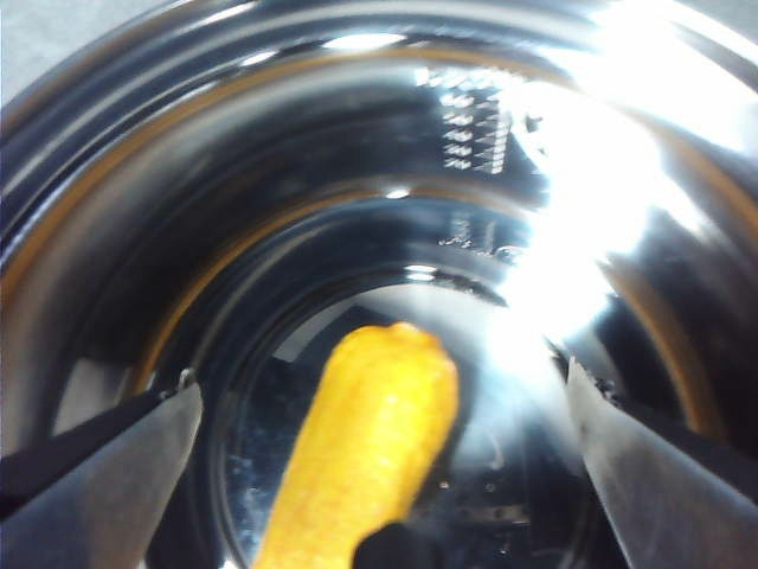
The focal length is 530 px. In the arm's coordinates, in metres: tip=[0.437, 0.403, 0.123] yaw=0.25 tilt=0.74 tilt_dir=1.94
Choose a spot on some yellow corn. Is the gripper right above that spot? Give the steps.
Yellow corn: at (368, 440)
Where the gripper would land: (391, 392)
Gap right in the picture ~ -0.006 m
Gap up in the picture ~ -0.012 m
Picture right, in the arm's axes = (cos(yaw), sin(yaw)) = (cos(0.25), sin(0.25)) = (0.969, 0.247)
Picture up, in the arm's axes = (-sin(yaw), cos(yaw)) = (-0.247, 0.969)
Move = gap right * picture right + gap up * picture up = -0.006 * (0.969, 0.247) + (-0.012) * (-0.247, 0.969) = (-0.003, -0.013) m
Target = tip + move = (0.437, 0.403) + (-0.003, -0.013) = (0.434, 0.390) m
Distance to move = sqrt((-0.003)**2 + (-0.013)**2) = 0.013 m
Lined up (within 0.02 m)? 0.013 < 0.02, so yes
